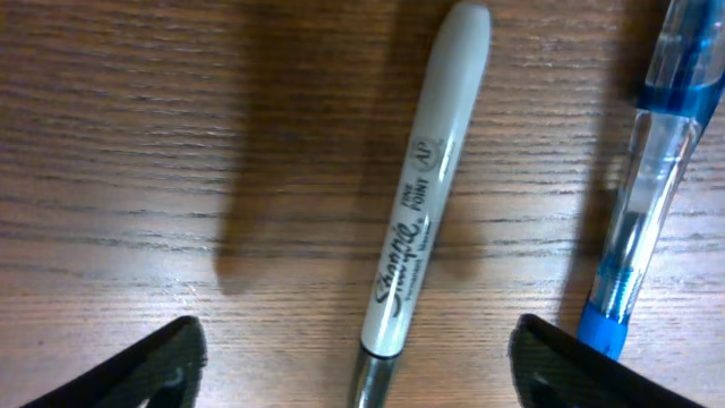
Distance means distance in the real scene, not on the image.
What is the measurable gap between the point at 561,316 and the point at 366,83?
0.301 ft

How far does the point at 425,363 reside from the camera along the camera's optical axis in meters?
0.121

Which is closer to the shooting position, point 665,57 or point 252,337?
point 665,57

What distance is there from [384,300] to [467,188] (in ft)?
0.115

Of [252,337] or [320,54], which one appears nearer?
[320,54]

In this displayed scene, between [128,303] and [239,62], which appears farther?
[128,303]

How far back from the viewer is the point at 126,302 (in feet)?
0.347

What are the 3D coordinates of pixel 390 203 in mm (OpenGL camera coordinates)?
(7, 0, -92)

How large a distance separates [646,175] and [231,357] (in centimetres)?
12.5

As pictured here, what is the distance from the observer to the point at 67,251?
0.319 feet

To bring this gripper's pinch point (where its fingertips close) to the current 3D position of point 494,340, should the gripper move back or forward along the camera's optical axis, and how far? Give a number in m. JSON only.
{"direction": "forward", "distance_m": 0.021}

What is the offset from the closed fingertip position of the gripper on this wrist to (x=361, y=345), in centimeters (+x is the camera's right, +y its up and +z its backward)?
(0.1, -0.6, -0.9)

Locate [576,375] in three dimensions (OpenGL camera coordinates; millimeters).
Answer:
(40, -32, -68)

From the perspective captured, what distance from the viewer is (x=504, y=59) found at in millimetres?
77

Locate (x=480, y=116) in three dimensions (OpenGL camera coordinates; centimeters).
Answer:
(2.7, 2.0, -8.3)

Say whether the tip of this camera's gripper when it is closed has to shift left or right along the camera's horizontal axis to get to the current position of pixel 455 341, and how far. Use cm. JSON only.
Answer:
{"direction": "right", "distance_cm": 3.0}

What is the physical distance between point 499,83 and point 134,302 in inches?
4.46

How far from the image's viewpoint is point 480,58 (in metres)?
0.070

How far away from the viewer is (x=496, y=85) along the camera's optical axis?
0.080 metres

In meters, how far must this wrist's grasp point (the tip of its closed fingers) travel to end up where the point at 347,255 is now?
0.021

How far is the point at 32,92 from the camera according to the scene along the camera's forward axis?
0.256 ft

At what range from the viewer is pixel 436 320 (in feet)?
0.367

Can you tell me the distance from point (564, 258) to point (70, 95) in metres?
0.128

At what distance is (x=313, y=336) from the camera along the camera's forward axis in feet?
0.373
